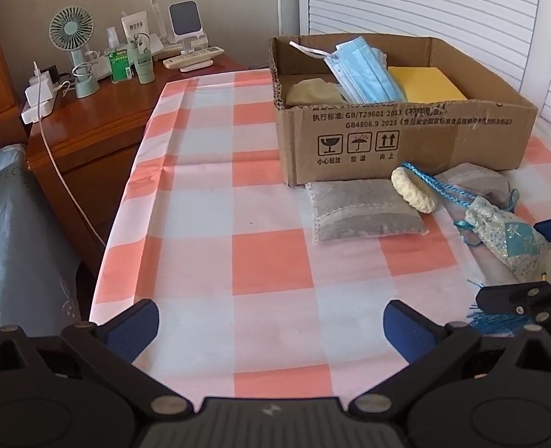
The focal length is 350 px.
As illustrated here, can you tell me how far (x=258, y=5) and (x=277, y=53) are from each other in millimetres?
635

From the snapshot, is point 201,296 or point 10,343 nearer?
point 10,343

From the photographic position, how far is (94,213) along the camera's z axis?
24.06 inches

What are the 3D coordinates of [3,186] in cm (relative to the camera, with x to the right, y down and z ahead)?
(-47.3, -6.3, 46.5)

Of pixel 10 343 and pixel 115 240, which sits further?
pixel 115 240

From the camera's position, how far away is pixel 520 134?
26.0 centimetres

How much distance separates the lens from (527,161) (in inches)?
12.24

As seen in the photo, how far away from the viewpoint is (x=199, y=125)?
38.1 cm

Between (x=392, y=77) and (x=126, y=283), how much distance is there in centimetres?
33.3

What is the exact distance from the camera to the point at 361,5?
0.717 meters

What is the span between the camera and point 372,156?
10.78 inches

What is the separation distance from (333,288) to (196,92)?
350mm

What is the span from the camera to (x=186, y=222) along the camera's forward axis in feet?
0.894

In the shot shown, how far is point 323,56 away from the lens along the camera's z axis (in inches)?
12.50

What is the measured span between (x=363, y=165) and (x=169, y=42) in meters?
0.711

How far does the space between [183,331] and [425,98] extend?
0.997 feet

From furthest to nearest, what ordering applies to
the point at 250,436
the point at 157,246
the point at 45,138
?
the point at 45,138, the point at 157,246, the point at 250,436

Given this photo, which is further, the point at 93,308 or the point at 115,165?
the point at 115,165

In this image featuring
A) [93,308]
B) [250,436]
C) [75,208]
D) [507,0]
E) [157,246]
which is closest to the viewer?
[250,436]

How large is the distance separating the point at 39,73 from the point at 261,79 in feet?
1.677

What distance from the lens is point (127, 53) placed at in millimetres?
631

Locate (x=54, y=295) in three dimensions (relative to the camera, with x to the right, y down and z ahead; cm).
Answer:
(-35.5, 11.7, 47.0)

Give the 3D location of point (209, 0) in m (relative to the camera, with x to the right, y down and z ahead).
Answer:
(-0.183, -0.628, 0.818)
